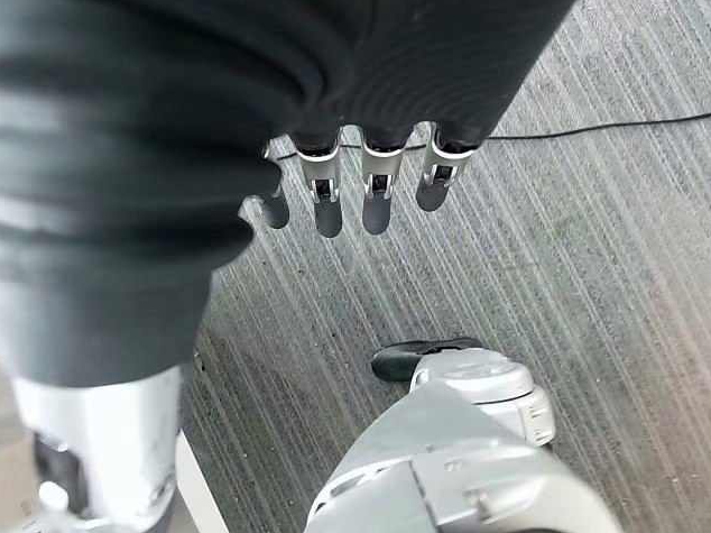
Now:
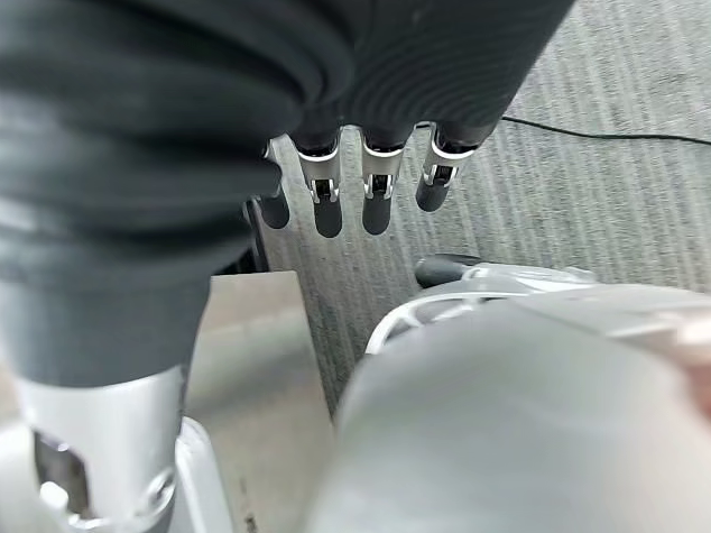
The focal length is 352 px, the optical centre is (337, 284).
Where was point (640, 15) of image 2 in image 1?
hidden
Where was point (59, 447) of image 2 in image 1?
on the gripper
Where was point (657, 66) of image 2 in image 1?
hidden
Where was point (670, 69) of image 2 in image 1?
hidden
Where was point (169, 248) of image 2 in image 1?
on the gripper
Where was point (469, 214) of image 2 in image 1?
hidden
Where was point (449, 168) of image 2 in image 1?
on the gripper
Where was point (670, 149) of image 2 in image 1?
hidden
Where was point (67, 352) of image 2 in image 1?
on the gripper
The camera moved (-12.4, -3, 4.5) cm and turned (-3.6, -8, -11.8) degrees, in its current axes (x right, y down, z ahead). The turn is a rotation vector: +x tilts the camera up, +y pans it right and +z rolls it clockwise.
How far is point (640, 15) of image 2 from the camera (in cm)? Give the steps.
Match in image 1: hidden, so can't triangulate
Depth ~ 50.5 cm
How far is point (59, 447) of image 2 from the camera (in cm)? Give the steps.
Match in image 1: it moves with the camera, so can't triangulate
Depth ~ 5.6 cm
